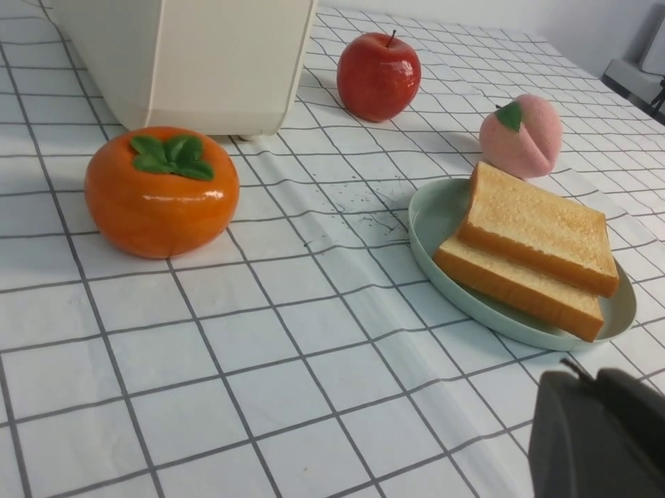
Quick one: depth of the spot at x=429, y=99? I'd estimate 0.713 m.
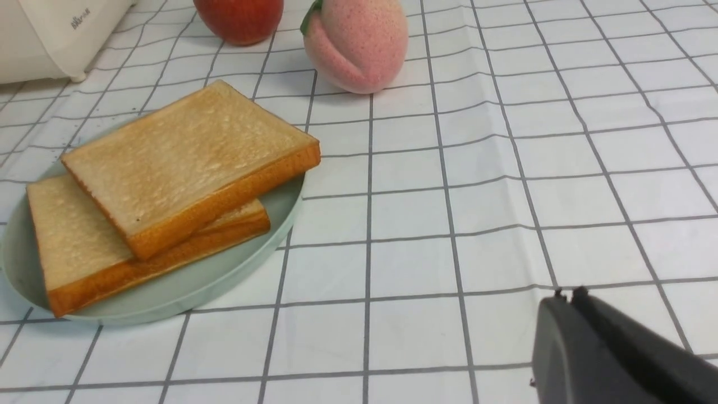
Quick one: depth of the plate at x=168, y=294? I'd estimate 0.274 m.
